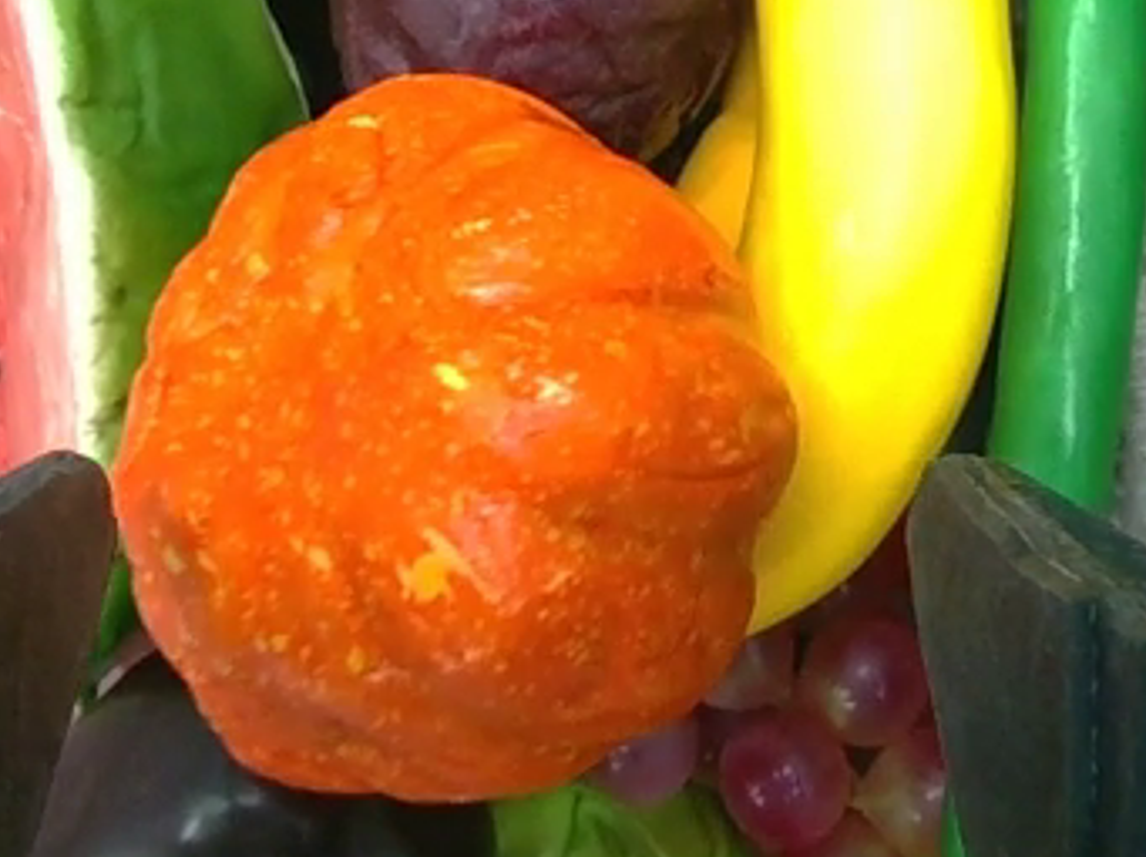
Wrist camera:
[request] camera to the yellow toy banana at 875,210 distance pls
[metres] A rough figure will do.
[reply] 0.17
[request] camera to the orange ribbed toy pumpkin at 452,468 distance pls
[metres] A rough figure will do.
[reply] 0.14
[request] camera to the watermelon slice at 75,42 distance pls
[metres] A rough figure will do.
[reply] 0.18
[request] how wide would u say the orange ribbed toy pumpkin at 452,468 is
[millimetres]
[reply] 66
